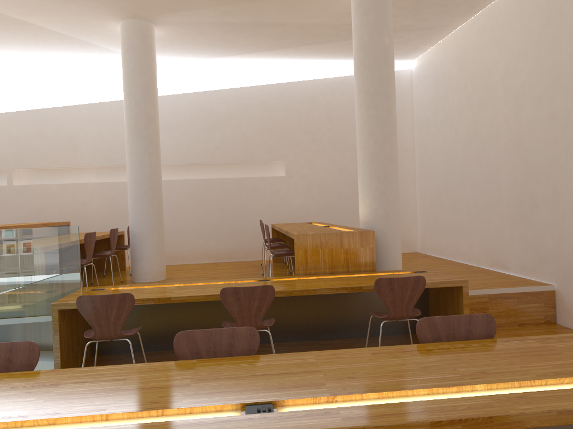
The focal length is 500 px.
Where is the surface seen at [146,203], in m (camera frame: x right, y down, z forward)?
(-1.74, -0.14, 6.16)

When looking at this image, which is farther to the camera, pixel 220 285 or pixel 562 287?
pixel 562 287

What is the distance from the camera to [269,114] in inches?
323

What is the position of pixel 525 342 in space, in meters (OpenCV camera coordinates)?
(1.05, 0.56, 2.17)

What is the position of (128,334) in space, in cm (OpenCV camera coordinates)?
(-110, 84, 345)

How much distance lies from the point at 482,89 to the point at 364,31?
191 cm

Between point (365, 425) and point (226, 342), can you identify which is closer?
point (365, 425)

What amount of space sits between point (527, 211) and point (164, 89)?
5.76 meters

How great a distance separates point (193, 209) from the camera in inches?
319

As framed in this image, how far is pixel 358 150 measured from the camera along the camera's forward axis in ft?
17.2

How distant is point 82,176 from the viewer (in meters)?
8.13

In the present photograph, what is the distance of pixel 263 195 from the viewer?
8.20m

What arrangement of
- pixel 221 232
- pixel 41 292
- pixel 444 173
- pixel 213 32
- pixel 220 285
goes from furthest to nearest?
pixel 221 232 > pixel 444 173 > pixel 213 32 > pixel 220 285 > pixel 41 292

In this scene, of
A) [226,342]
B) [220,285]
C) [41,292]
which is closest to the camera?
[226,342]

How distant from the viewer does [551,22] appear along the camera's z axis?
4721 millimetres

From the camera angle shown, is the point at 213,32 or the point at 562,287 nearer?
the point at 562,287

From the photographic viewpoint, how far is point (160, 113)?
8.03 m

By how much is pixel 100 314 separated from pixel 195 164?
16.9 feet

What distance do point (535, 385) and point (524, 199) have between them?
13.2ft

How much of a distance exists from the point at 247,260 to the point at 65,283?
4.30m

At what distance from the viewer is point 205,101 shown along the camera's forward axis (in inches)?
319

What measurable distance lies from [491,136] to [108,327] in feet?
15.6

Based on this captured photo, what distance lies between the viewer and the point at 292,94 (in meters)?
8.23
